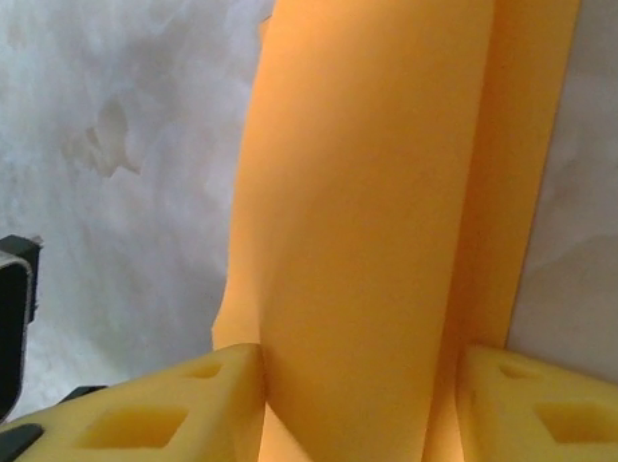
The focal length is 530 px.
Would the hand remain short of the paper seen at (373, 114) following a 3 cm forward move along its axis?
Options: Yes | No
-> No
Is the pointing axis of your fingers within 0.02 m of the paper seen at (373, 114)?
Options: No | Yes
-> No
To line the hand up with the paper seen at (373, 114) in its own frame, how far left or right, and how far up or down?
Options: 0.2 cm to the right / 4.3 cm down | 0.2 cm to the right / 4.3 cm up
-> 0.2 cm to the right / 4.3 cm up
